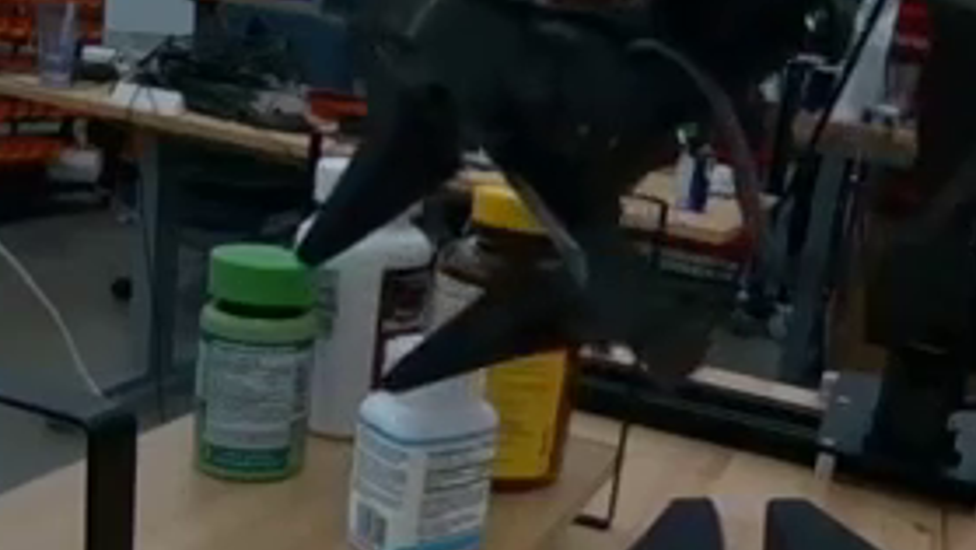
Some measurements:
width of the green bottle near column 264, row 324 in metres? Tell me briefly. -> Something like 0.044 meters.
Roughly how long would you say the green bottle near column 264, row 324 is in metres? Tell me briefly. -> Roughly 0.099 meters at its longest.
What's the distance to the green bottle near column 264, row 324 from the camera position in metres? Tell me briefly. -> 0.471 meters.
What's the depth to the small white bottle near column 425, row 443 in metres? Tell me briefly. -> Estimated at 0.449 meters.
